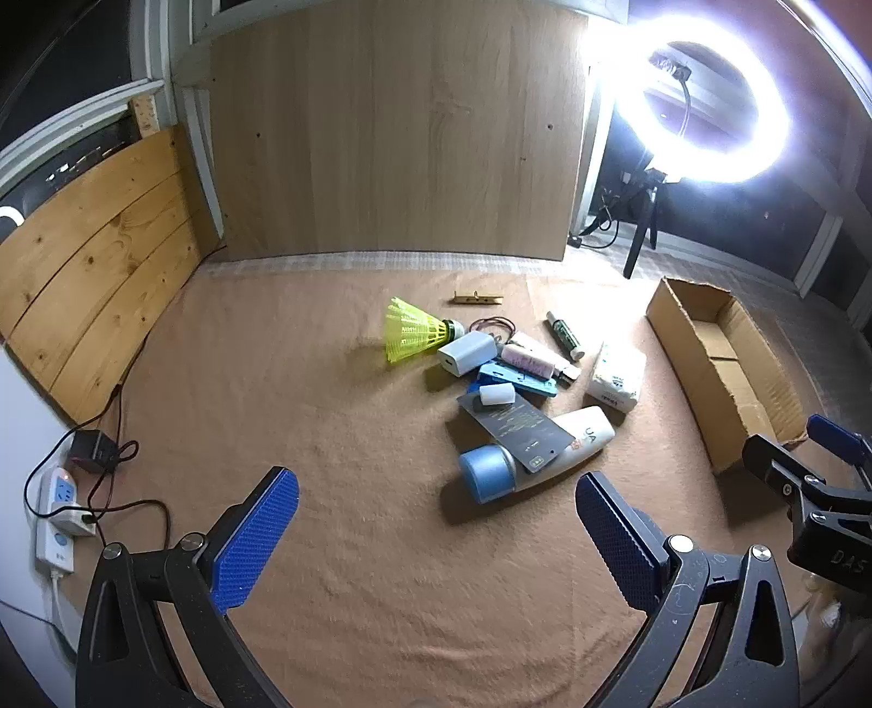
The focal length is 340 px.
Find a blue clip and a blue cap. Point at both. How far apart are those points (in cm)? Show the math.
Blue clip: pixel (491, 372), depth ≈ 31.2 cm
Blue cap: pixel (485, 468), depth ≈ 24.1 cm
Difference across the image ≈ 7.3 cm
Depth difference = 31.2 − 24.1 = 7.1 cm
Total distance = √(difference across the image² + depth difference²) = √(7.3² + 7.1²) = 10.2 cm
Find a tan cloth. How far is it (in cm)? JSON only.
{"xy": [398, 591], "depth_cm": 20.3}
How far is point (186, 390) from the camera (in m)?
0.306
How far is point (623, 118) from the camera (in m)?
0.346
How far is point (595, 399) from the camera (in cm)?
31.5
